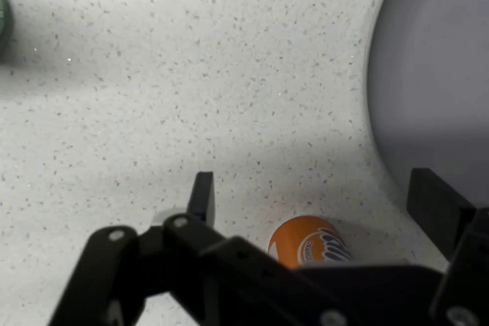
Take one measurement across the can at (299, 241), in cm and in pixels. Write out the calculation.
Actual span ≈ 5.2 cm
Endpoints: (268, 245), (340, 237)
Apparent span = sqrt((340 - 268)^2 + (245 - 237)^2) = 72 px
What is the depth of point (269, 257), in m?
0.09
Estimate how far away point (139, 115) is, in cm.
25.0
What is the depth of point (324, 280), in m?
0.09
